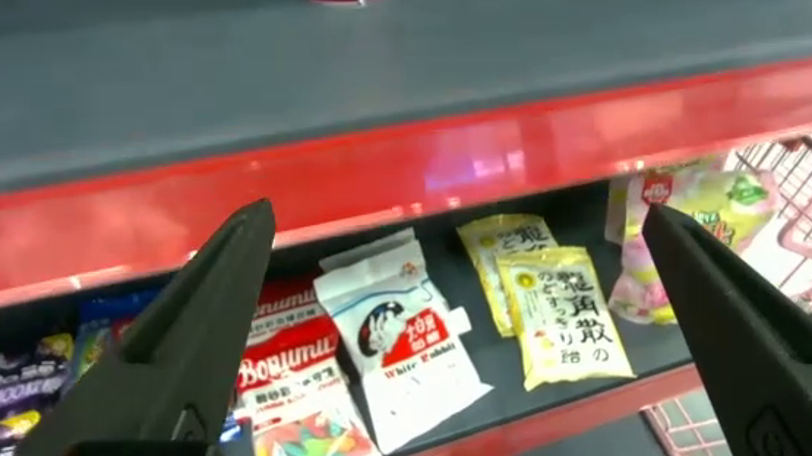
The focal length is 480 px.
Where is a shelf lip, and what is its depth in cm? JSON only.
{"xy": [107, 230], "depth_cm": 18.4}
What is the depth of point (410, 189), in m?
0.206
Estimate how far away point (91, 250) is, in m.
0.184
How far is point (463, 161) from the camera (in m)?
0.209
